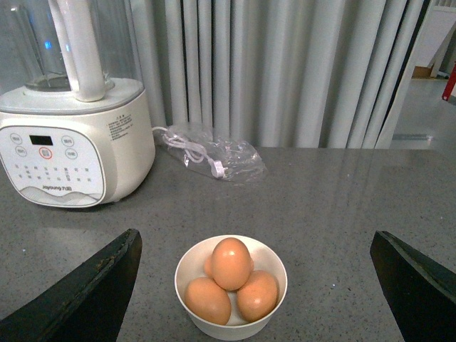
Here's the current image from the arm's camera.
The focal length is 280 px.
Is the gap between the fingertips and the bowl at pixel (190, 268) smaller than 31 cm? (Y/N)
Y.

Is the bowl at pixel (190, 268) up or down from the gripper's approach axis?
Down.

